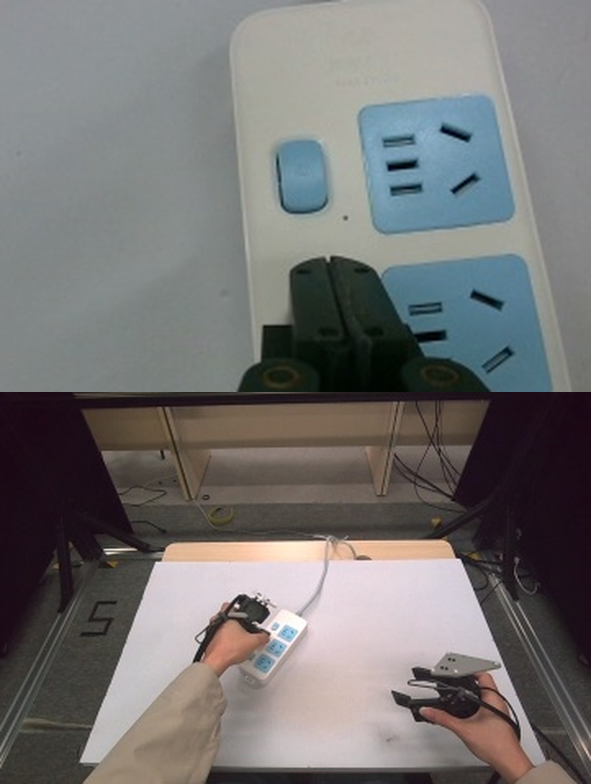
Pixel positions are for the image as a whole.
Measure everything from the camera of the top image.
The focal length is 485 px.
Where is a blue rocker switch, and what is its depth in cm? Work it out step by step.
Pixel: (302, 179)
Endpoints: (302, 141), (302, 212)
Span in pixels = 212 - 141 = 71 px
True span ≈ 1.8 cm
Distance from the camera = focal length · true span / span in pixels = 485 · 1.8 / 71 = 12.3 cm
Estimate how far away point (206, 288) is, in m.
0.146
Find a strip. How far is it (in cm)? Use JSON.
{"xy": [309, 65], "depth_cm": 12.8}
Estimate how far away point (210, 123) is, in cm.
15.8
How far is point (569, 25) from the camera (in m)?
0.160
